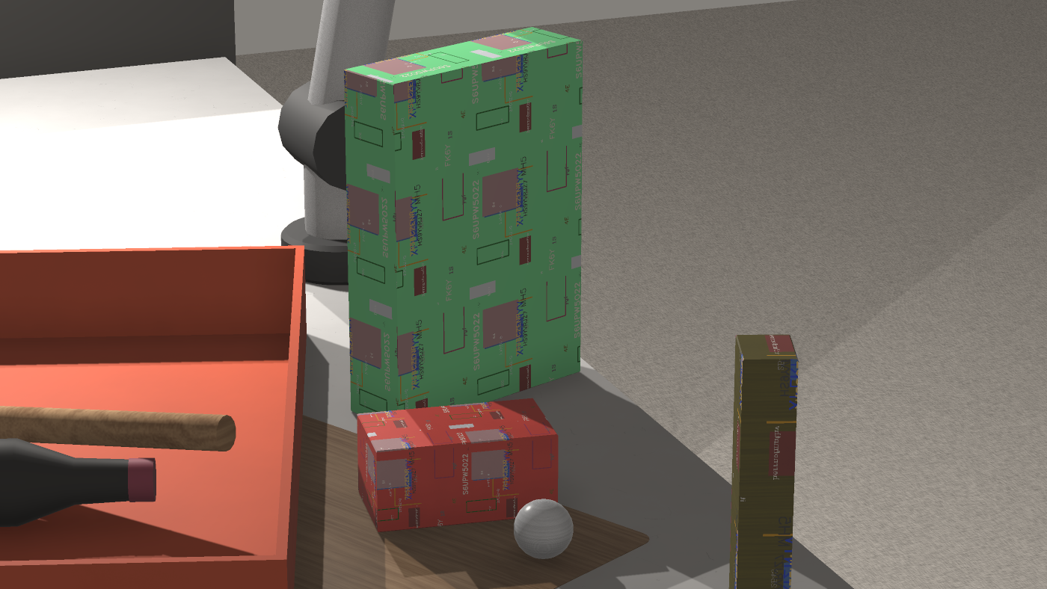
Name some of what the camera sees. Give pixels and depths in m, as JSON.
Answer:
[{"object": "box", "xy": [455, 463], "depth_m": 1.993}]

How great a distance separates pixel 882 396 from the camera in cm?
471.6

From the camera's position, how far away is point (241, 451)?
2125 millimetres

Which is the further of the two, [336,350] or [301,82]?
[301,82]

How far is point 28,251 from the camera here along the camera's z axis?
7.637 ft

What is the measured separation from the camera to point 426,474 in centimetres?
199.1

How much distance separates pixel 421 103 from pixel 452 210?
3.60 inches

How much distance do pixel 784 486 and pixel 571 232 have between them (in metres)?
0.503

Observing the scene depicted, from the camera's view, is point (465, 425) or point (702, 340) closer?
point (465, 425)

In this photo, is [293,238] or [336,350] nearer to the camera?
[336,350]

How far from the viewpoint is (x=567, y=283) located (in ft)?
7.386

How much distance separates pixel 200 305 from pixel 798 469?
7.241 feet

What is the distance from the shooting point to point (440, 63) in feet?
6.995

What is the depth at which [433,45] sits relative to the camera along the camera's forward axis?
6.810 meters

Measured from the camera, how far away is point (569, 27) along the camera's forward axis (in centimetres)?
697.6

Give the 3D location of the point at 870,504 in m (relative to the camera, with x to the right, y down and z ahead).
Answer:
(0.510, 0.309, 4.306)

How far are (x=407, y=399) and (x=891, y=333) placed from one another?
9.557ft

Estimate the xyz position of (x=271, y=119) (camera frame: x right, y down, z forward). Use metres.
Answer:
(-0.253, -0.176, 2.953)
